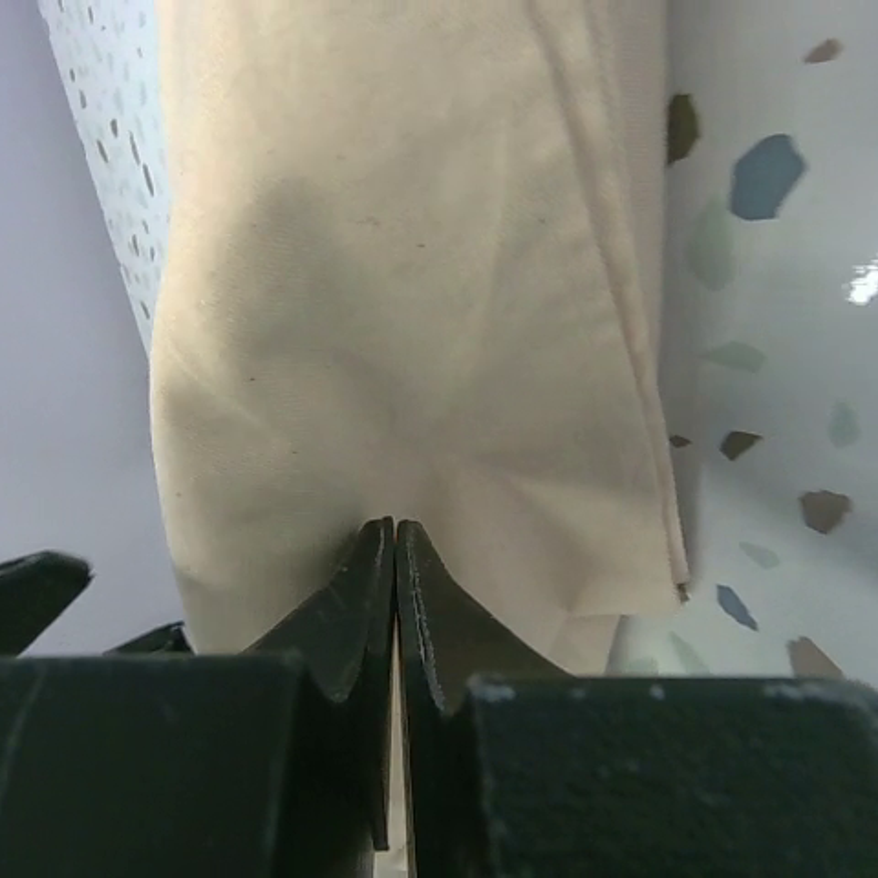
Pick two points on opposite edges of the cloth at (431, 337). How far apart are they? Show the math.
Real size: about 9.4 cm
Edges: (154, 337), (657, 337)
Size in pixels = 657 - 154 = 503 px
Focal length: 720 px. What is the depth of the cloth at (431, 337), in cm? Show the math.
Distance = focal length * real size / size in pixels = 720 * 9.4 / 503 = 13.5 cm
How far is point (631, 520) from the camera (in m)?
0.16
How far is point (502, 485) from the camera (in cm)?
16.0
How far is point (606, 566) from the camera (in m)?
0.17
